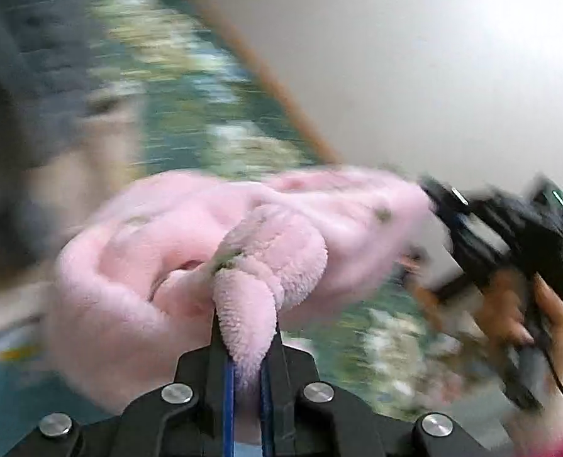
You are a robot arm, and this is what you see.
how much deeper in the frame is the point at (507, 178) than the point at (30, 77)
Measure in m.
about 1.74 metres
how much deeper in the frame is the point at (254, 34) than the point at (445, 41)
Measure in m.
about 0.51 metres
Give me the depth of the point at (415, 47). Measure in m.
about 2.03 metres
